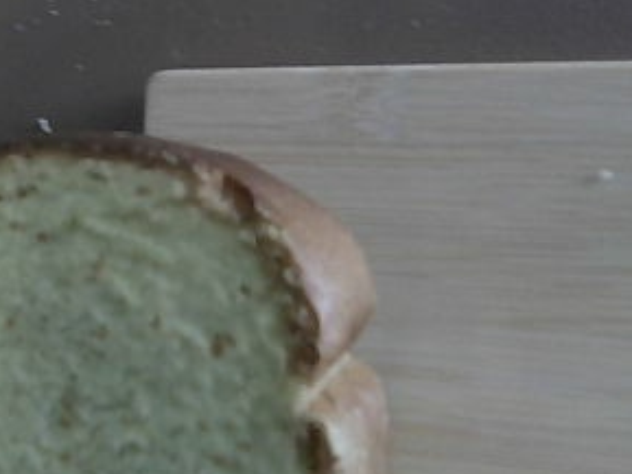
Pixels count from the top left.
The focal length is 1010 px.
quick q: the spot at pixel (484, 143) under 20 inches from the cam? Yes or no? yes
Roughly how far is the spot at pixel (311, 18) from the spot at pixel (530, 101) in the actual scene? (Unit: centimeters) 5.6 centimeters
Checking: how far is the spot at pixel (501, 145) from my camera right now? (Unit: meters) 0.218 meters
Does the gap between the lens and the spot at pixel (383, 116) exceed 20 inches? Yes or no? no
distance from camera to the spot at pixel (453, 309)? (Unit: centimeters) 21.8 centimeters
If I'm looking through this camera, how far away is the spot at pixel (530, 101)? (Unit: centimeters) 21.7 centimeters
